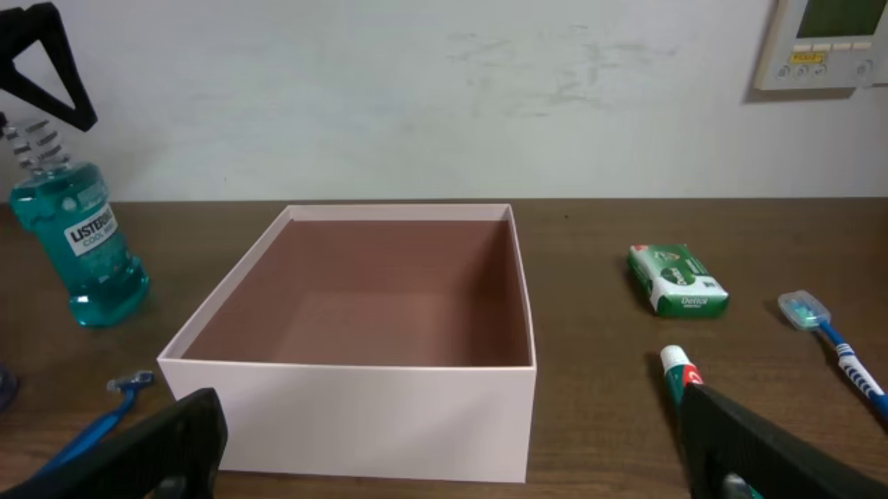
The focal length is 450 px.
Operator: How far do I shift left or right to line up with the mouthwash bottle? (in meters)
Robot: left: 0.305
Operator: Is the toothbrush at (802, 309) sitting left or right of the fingertips?
Robot: right
Operator: Determine if the end effector, advanced 0.1 m along its pointing direction, would still be short of the toothbrush at (802, 309). Write 1 for yes and 0 for no.
Robot: 1
